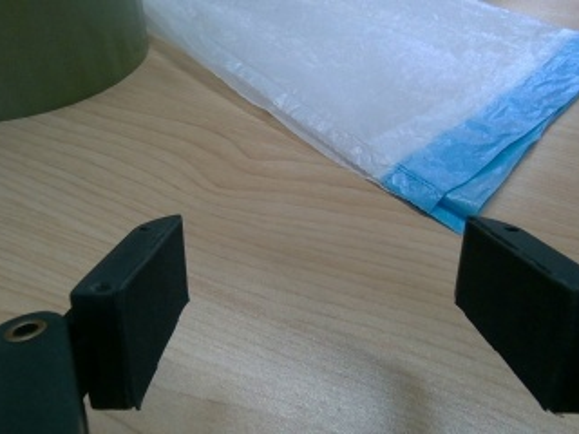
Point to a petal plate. I don't see a petal plate.
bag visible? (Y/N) Y
